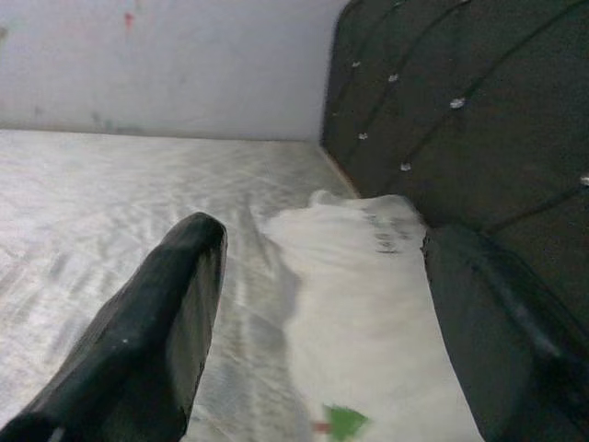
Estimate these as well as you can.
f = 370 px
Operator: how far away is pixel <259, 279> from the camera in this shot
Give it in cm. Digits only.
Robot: 77.0
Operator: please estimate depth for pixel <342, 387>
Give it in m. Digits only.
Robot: 0.429
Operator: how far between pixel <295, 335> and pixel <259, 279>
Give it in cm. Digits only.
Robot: 26.2
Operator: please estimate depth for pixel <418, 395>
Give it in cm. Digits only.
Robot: 40.0
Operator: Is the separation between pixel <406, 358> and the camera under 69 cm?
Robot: yes
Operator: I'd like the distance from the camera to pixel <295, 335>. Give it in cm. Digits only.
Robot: 52.1
